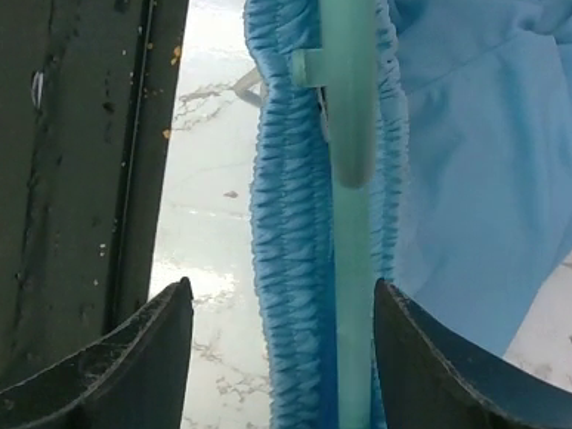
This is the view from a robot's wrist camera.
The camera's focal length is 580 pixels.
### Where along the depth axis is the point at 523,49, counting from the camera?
Maybe 33.7 cm.

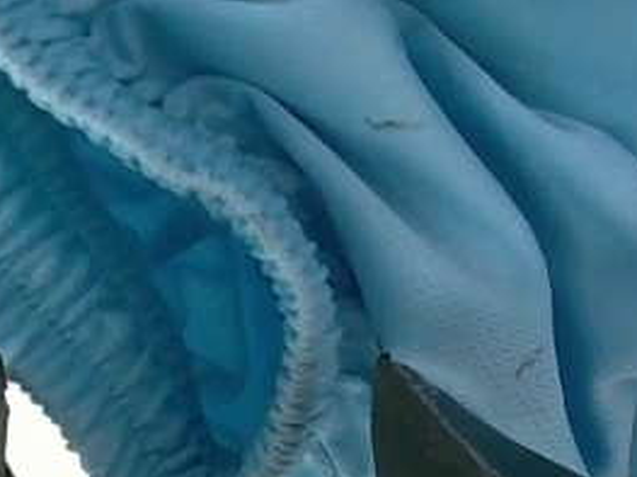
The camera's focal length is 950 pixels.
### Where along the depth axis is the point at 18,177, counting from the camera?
Maybe 16.0 cm.

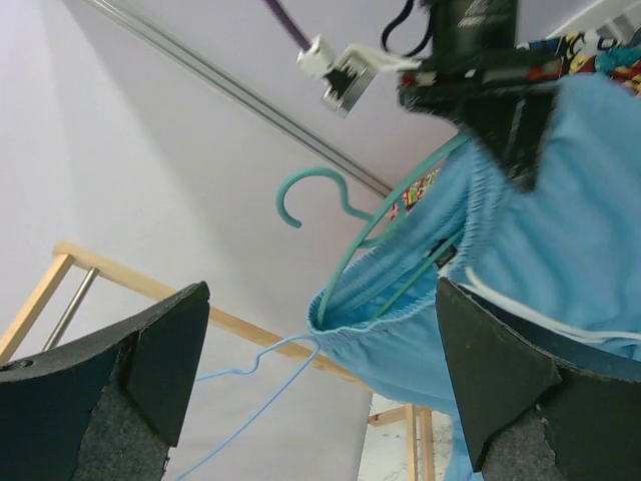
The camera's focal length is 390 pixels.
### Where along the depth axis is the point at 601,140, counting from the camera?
Maybe 28.4 cm.

